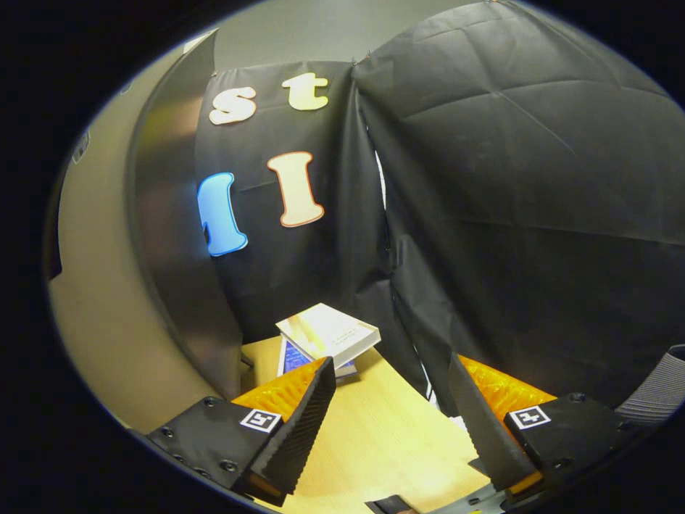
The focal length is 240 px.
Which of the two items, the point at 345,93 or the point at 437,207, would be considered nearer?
the point at 437,207

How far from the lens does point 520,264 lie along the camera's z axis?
400 millimetres

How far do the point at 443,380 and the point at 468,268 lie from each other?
507 millimetres

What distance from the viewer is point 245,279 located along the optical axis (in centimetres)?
71.6

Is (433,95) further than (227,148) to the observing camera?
No

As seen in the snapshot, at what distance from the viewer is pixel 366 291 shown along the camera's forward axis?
0.87m

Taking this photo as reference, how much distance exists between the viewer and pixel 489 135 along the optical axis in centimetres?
36.7

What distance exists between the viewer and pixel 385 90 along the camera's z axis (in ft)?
1.99

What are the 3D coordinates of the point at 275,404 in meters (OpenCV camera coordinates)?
(-0.036, 0.078, 0.086)

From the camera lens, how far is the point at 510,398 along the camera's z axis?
6.6 centimetres

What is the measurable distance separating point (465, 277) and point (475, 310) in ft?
0.38

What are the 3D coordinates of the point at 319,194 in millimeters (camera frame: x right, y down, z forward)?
(-91, -256, 818)

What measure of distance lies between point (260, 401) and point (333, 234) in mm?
789

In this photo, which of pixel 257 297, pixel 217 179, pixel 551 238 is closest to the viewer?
pixel 551 238

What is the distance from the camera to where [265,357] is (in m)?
0.61

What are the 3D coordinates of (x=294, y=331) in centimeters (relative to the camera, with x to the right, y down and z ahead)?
(-12.7, 20.9, 55.1)

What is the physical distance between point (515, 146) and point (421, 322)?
67.6 cm

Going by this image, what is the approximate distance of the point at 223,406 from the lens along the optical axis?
0.234ft

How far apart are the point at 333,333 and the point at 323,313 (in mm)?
106

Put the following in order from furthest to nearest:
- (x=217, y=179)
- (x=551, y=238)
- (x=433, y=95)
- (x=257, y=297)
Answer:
(x=257, y=297) → (x=217, y=179) → (x=433, y=95) → (x=551, y=238)

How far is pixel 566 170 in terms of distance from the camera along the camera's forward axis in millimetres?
242

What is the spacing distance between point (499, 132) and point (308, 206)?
647 millimetres
